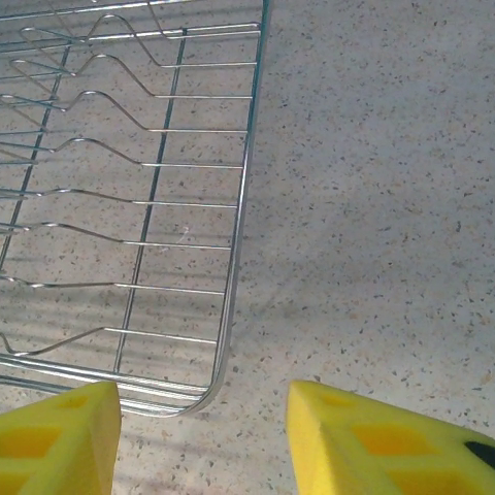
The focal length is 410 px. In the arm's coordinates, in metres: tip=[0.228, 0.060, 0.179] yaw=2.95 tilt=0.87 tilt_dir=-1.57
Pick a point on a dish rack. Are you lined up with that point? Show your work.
Dish rack: at (58, 157)
Going straight down, the gripper lands at: (263, 409)
Gap right in the picture: about -0.165 m
Gap up in the picture: about 0.207 m
Picture right, in the arm's axes = (cos(yaw), sin(yaw)) = (cos(2.95), sin(2.95)) = (-0.982, 0.190)
Picture up, in the arm's axes = (-sin(yaw), cos(yaw)) = (-0.190, -0.982)
Move = gap right * picture right + gap up * picture up = -0.165 * (-0.982, 0.190) + 0.207 * (-0.190, -0.982) = (0.123, -0.235) m
Target = tip + move = (0.228, 0.060) + (0.123, -0.235) = (0.351, -0.175) m
Distance to move = sqrt(0.123^2 + (-0.235)^2) = 0.265 m
Lined up (within 0.02 m)? 0.265 >= 0.02, so no
